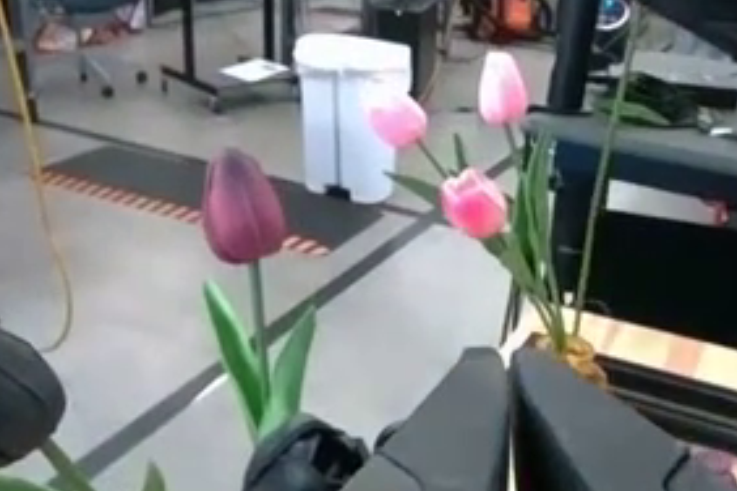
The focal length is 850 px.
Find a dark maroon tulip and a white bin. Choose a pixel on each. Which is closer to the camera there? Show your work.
Dark maroon tulip: pixel (244, 218), depth ≈ 33.6 cm
White bin: pixel (348, 66), depth ≈ 324.6 cm
Compare the depths: 33.6 < 324.6
Answer: dark maroon tulip
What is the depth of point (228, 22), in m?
5.860
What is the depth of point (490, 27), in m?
5.890
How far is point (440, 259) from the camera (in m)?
3.028
